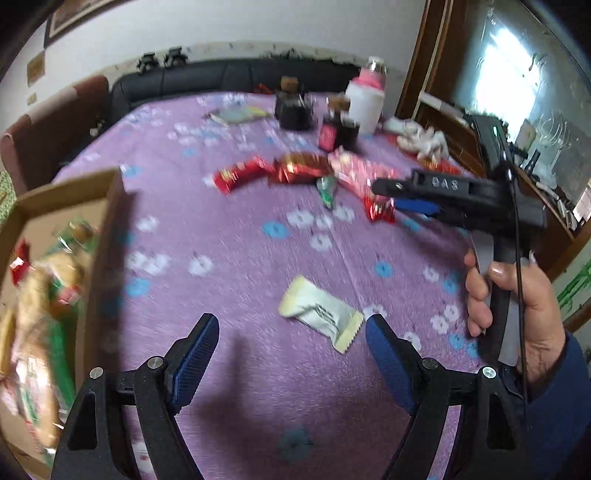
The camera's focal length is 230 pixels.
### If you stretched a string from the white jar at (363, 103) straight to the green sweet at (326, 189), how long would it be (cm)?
It's about 28.4 cm.

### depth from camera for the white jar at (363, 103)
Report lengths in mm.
I'd say 366 mm.

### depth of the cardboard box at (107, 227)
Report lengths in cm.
Approximately 15.5 cm.

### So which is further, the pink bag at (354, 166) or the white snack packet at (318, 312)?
The pink bag, by depth.

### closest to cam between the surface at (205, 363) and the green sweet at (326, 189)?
It's the surface at (205, 363).

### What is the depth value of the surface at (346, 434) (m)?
The surface at (346, 434) sits about 0.105 m away.

